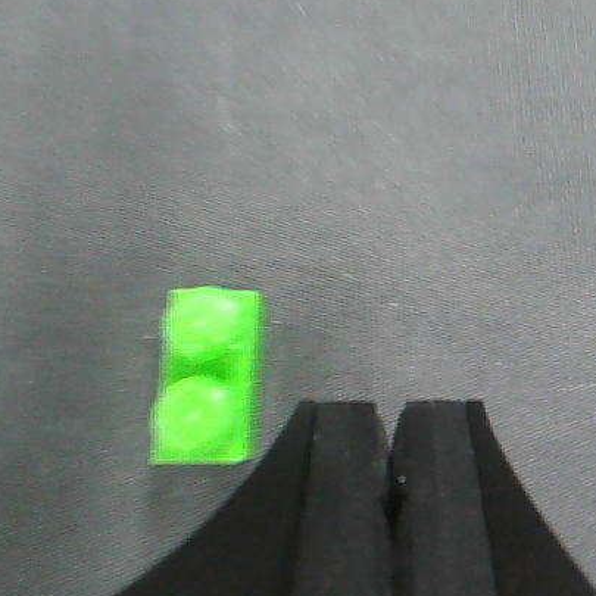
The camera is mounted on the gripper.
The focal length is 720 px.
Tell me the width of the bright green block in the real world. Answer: 1.4 in
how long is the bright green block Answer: 2.4 in
